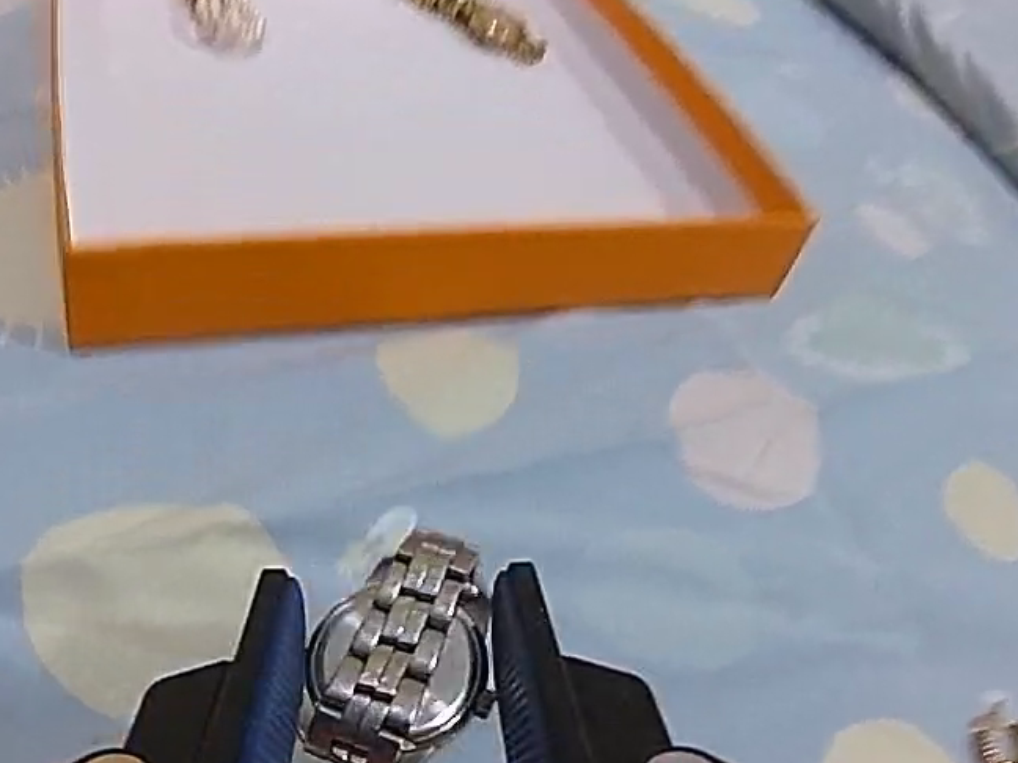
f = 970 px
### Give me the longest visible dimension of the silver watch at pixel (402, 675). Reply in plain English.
3 cm end to end.

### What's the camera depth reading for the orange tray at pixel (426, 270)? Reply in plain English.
23 cm or so.

